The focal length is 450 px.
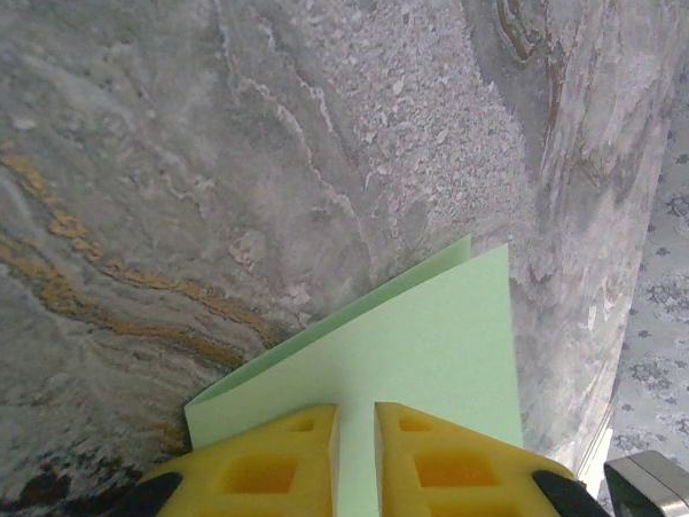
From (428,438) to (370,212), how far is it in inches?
1.82

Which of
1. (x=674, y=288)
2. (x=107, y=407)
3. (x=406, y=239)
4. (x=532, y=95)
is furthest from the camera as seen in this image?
(x=674, y=288)

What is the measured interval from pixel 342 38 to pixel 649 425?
2.427ft

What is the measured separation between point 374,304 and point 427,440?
37 millimetres

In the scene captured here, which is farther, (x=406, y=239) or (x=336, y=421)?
(x=406, y=239)

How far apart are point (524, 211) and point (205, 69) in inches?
5.55

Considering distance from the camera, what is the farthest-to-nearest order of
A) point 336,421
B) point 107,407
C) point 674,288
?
point 674,288 → point 336,421 → point 107,407

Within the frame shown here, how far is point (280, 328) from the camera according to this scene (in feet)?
0.271

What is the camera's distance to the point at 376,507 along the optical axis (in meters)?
0.125

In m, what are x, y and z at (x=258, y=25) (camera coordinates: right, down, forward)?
(-0.013, -0.034, 0.066)

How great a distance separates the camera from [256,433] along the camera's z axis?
7.6 cm

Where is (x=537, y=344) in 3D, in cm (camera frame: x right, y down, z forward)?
(9.7, 4.3, 22.6)

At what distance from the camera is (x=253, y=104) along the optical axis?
0.224ft

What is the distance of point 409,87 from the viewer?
98 millimetres

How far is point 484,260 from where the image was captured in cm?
14.9

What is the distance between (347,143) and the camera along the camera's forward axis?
3.40 inches

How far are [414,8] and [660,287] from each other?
2.075 feet

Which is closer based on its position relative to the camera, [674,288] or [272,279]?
[272,279]

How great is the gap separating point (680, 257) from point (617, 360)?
0.527 feet

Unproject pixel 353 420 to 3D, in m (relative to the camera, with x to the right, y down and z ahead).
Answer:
(0.002, 0.038, 0.107)

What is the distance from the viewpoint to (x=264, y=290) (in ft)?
0.255

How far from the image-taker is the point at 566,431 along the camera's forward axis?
35.2 centimetres

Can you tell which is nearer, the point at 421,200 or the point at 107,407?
the point at 107,407
